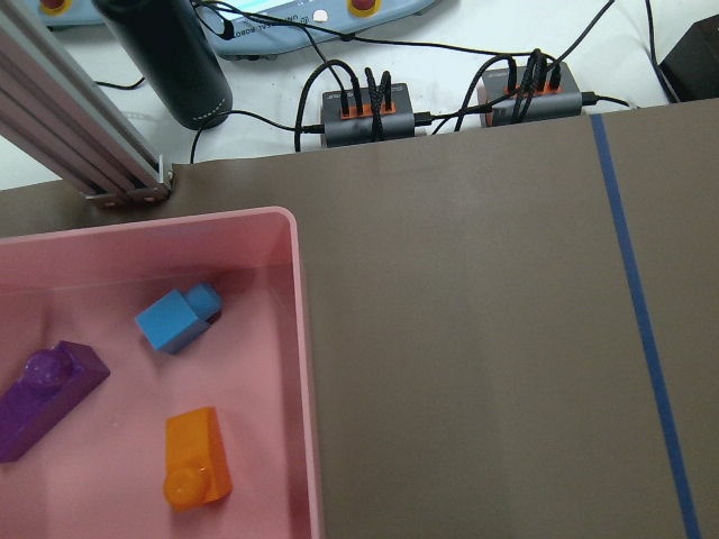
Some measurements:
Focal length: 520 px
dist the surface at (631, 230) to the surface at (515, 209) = 3.8 in
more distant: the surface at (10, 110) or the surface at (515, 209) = the surface at (515, 209)
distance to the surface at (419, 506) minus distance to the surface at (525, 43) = -8.6 in
